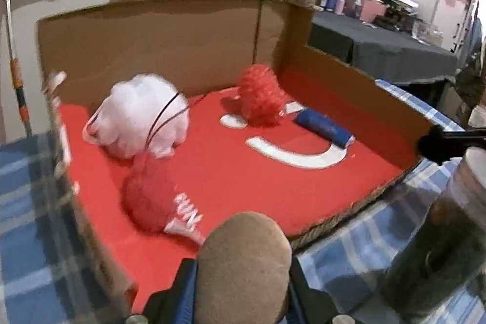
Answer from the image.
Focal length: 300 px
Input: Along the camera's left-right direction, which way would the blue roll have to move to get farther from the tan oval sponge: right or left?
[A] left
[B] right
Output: B
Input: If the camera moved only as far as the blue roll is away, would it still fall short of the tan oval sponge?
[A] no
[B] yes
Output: A
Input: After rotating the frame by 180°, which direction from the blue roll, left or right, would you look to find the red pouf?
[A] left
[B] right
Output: B
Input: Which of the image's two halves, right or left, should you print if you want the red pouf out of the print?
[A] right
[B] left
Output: A
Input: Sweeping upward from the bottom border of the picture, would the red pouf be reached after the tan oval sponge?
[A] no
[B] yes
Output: B
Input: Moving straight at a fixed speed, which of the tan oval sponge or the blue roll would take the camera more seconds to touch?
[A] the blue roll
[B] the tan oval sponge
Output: A
